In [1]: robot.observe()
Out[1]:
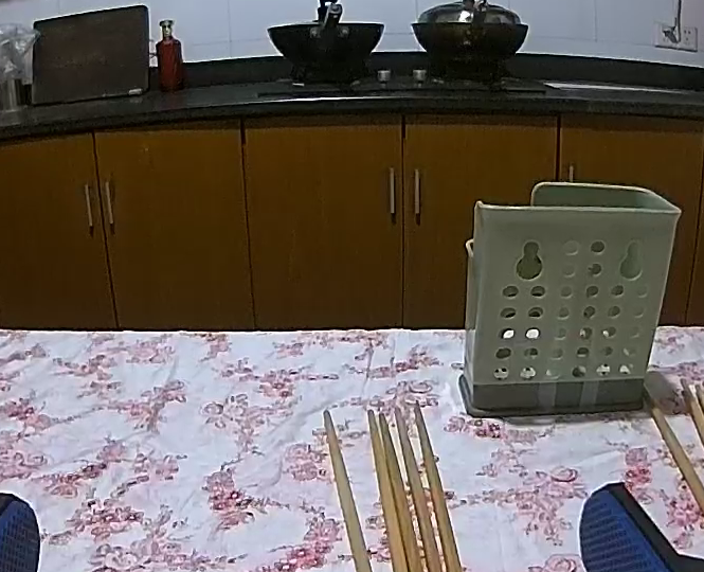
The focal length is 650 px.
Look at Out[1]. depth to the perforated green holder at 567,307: 0.40 m.
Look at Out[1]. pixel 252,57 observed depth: 1.99 m.
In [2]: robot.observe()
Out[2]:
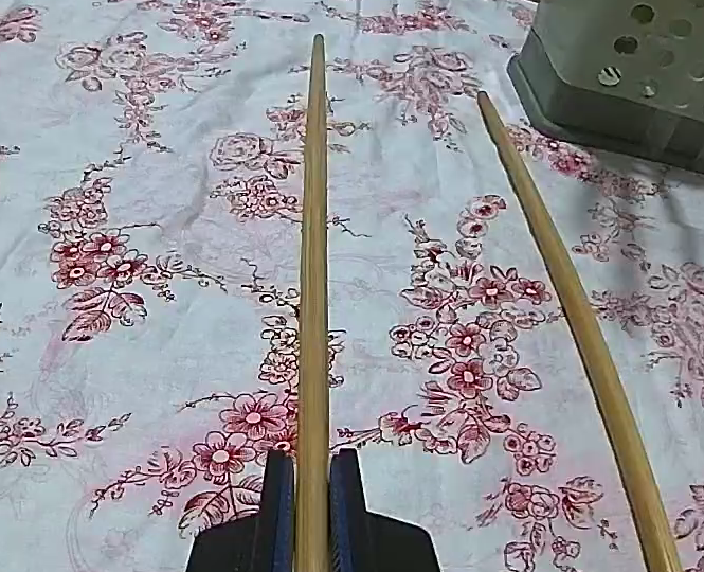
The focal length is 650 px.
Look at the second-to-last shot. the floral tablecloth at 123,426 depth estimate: 0.41 m.
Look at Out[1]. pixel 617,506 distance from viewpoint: 0.10 m.
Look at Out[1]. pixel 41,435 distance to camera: 0.40 m.
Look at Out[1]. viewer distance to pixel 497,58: 1.67 m.
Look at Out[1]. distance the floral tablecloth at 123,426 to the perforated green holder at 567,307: 0.30 m.
